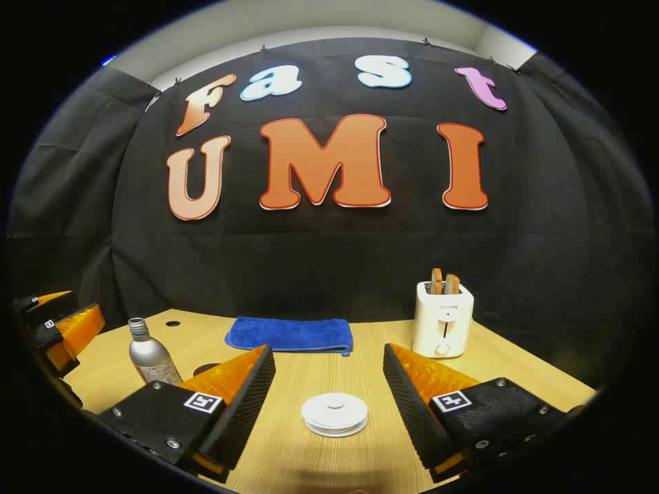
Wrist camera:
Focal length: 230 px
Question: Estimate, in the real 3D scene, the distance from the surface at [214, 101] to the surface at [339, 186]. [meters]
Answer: 0.646 m.

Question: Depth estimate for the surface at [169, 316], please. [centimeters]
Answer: 61.0 cm.

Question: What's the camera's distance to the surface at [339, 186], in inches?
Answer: 22.3 in.

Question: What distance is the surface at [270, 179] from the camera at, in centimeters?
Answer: 58.1 cm.

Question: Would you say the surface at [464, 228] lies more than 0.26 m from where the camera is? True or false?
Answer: True.

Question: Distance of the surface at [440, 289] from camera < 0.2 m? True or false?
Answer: False.

